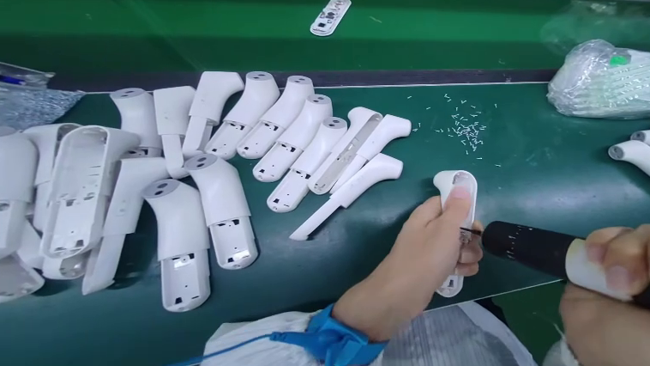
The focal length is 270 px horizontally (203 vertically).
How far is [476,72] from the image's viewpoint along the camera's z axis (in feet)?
1.114

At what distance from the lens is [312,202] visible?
0.322 meters

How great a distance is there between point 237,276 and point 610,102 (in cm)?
52.2

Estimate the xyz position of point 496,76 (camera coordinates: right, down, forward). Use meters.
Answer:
(0.261, -0.217, 0.334)

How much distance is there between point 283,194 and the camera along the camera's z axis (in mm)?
317

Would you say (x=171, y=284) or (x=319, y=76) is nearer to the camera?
(x=171, y=284)

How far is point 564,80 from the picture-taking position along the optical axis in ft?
0.917

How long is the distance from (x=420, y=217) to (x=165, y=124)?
11.15 inches

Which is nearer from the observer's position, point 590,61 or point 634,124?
point 590,61

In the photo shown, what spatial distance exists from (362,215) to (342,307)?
12.3 cm

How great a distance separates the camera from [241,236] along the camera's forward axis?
0.311 metres

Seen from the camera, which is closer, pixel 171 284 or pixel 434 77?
pixel 171 284

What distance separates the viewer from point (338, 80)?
0.363 metres

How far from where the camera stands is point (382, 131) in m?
0.297

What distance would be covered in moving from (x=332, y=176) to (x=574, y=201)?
306 millimetres

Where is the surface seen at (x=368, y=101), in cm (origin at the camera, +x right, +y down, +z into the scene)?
(5.5, -14.5, 34.8)

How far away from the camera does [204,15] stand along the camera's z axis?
0.602m

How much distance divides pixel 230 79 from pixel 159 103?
76 mm

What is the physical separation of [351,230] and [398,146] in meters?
0.137

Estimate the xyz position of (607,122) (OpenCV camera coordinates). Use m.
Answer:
(0.437, -0.114, 0.295)

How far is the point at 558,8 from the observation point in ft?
1.964
